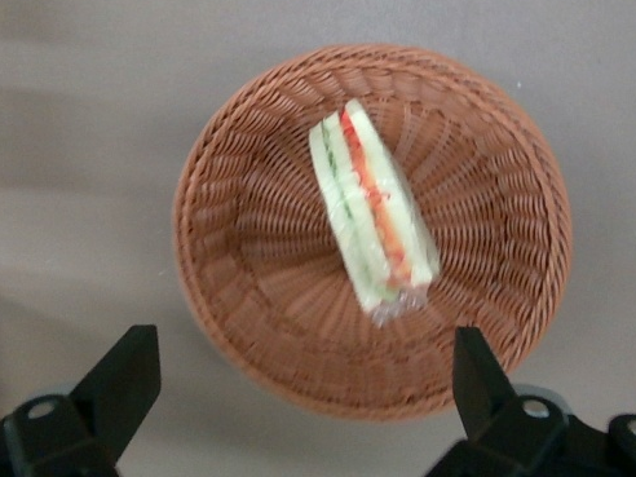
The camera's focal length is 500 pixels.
Operator: check: width of the basket < 60 centimeters? Reply YES or NO.
Robot: YES.
Operator: Need to know the nearer one: the basket or the sandwich. Reply in plain English.
Robot: It's the sandwich.
Operator: distance from the sandwich @ (371, 212) to the basket @ (228, 244)? Reply in plain English.
Robot: They're about 15.5 centimeters apart.
